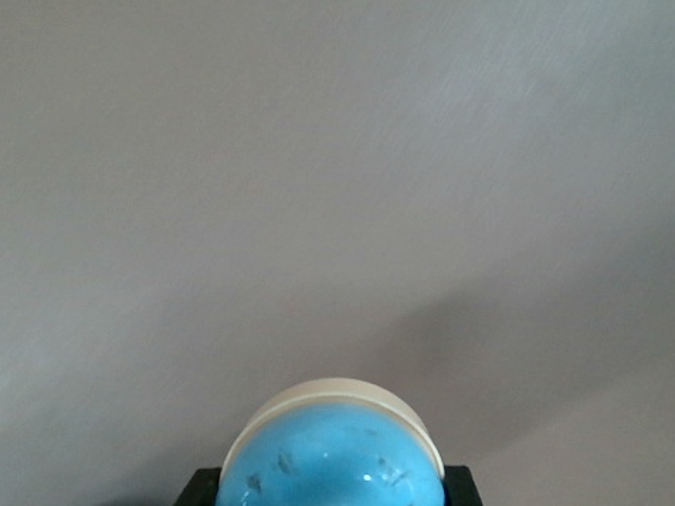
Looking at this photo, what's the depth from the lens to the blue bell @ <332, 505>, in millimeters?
About 116 millimeters.

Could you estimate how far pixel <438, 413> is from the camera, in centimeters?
It's 21.9 centimeters away.

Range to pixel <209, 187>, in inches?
Looks like 8.7 inches.

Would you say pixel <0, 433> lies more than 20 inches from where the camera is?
no

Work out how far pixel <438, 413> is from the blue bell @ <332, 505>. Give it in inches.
About 4.4 inches, straight-line.

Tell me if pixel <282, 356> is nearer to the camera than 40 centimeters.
yes

